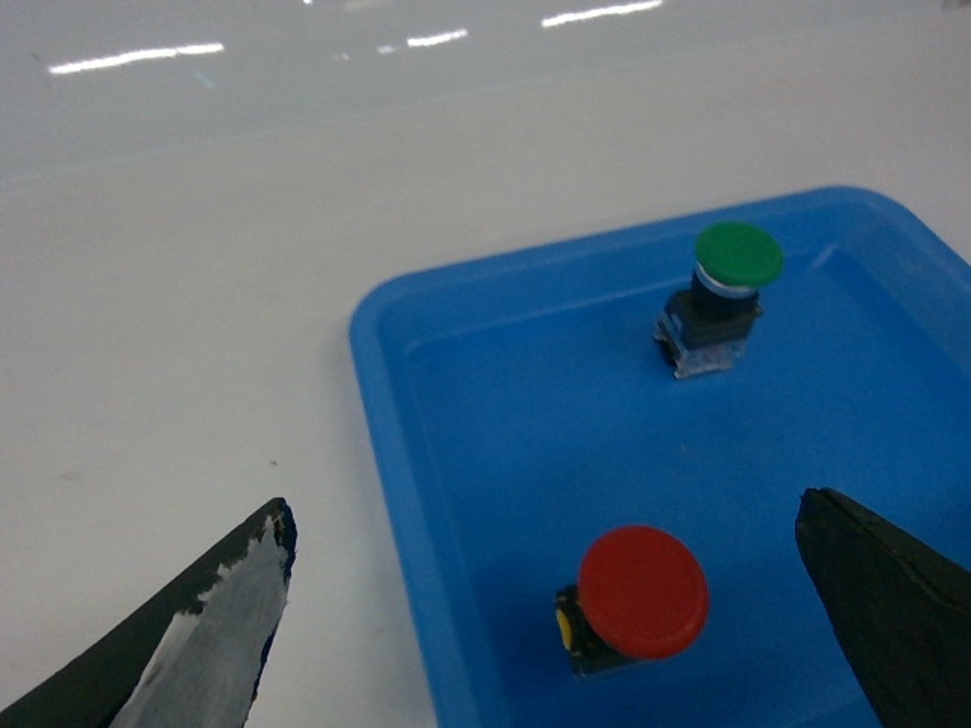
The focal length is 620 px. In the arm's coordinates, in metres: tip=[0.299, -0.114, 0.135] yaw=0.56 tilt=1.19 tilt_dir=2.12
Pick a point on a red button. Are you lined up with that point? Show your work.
Red button: at (645, 593)
Going straight down, the gripper lands at: (514, 699)
Gap right in the image: about 0.036 m
Gap up in the image: about 0.015 m
Image right, in the arm's axes = (cos(yaw), sin(yaw)) = (cos(0.56), sin(0.56)) = (0.847, 0.531)
Image up, in the arm's axes = (-sin(yaw), cos(yaw)) = (-0.531, 0.847)
Move = gap right * image right + gap up * image up = 0.036 * (0.847, 0.531) + 0.015 * (-0.531, 0.847) = (0.023, 0.032) m
Target = tip + move = (0.299, -0.114) + (0.023, 0.032) = (0.322, -0.082) m
Length of the move = sqrt(0.023^2 + 0.032^2) = 0.039 m
Lined up (within 0.02 m)? 0.039 >= 0.02, so no
